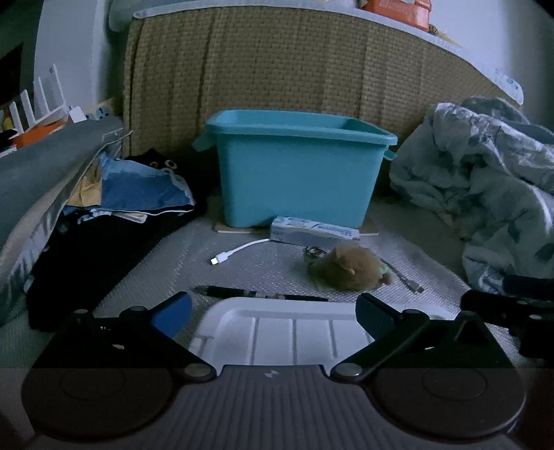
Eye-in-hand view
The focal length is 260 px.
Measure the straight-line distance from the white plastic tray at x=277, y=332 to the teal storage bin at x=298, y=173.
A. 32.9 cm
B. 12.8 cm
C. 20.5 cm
C
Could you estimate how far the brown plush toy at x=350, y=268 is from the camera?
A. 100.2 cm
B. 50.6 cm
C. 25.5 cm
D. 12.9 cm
C
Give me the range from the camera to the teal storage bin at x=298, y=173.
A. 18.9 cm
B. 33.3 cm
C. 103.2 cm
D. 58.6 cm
B
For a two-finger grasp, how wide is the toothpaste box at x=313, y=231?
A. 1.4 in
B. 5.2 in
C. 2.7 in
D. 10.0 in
A
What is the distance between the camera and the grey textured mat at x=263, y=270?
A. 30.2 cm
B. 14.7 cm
A
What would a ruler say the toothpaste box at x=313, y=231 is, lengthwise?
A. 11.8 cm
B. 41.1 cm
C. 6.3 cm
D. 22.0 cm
A
